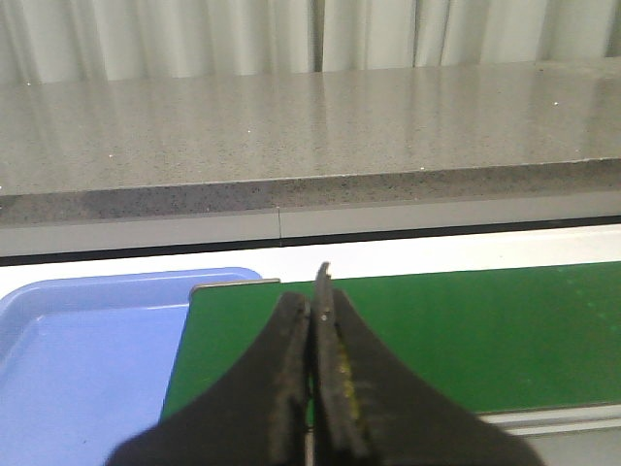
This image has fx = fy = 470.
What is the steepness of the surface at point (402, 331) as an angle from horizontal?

1 degree

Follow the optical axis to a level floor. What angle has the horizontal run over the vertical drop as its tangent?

59 degrees

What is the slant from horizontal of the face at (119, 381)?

1 degree

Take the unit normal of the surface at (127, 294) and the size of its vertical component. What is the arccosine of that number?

76 degrees

